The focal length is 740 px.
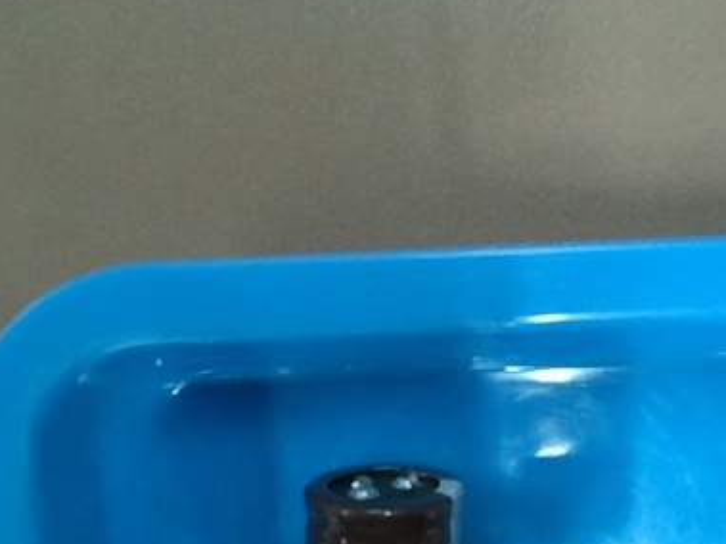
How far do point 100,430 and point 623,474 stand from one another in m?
0.10

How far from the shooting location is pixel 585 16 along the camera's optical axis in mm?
149

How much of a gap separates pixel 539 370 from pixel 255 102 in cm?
7.9

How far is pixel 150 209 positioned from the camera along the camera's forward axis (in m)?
0.16

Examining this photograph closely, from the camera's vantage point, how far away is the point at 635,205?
0.486 ft

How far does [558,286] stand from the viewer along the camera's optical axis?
0.391ft

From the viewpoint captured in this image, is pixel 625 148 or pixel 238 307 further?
pixel 625 148

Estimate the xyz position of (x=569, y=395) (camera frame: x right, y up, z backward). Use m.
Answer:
(0.042, -0.025, -0.148)

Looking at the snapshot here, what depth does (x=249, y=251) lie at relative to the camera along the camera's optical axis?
0.16 m

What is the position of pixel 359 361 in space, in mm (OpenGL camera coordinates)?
(-1, -18, -147)

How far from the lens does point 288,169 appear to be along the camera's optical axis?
15.5 centimetres

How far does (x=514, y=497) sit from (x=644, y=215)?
0.210 ft

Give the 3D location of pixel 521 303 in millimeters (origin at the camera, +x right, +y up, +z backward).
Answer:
(26, -5, -120)

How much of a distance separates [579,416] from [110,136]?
11.1 centimetres

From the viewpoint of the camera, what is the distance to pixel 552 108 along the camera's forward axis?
15.0 centimetres

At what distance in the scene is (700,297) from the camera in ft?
0.38

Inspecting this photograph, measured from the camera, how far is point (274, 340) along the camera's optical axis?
0.416 feet

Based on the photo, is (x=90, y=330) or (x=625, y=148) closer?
(x=90, y=330)

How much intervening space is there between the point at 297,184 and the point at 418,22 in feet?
0.13

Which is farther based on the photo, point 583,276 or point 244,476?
point 244,476

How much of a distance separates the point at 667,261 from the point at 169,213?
98 millimetres
